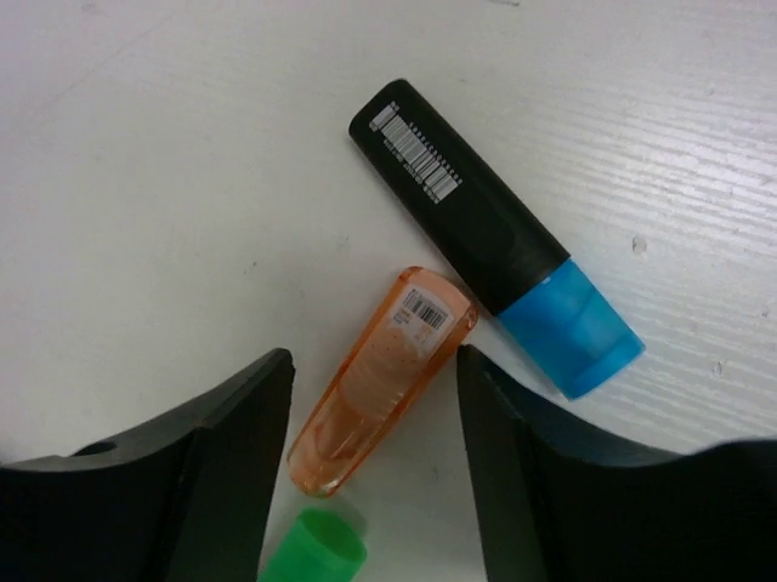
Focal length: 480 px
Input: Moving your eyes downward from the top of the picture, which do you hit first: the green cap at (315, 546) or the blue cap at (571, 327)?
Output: the blue cap
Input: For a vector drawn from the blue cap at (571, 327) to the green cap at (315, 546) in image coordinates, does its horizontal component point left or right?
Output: left
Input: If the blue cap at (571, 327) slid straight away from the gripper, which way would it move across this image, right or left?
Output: right
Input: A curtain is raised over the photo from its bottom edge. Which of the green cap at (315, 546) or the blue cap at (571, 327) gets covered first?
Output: the green cap
